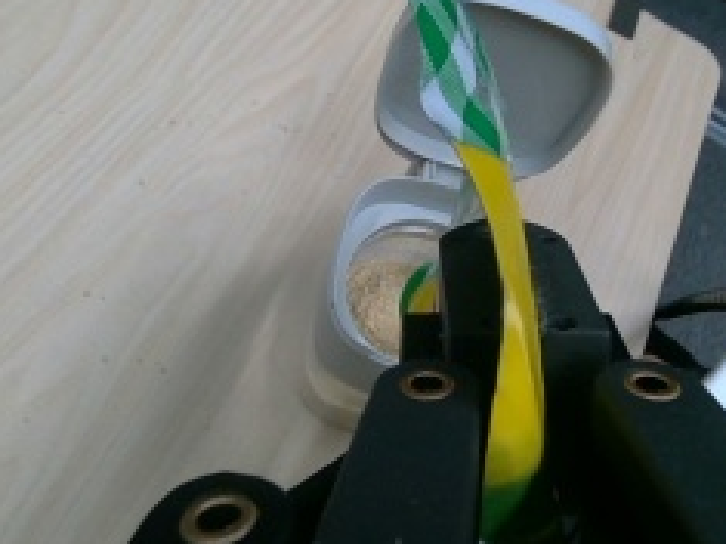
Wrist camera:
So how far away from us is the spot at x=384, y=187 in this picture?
249 mm, roughly.

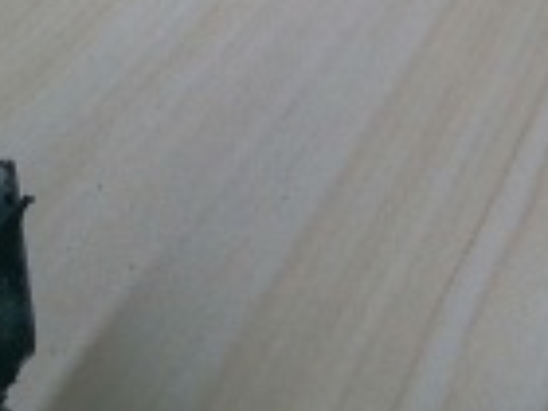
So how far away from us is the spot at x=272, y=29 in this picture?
136 mm, roughly.

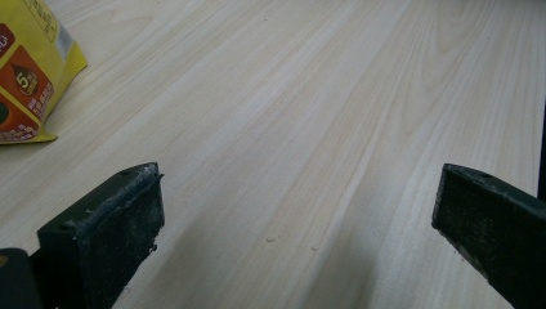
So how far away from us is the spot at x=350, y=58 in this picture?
175 mm, roughly.

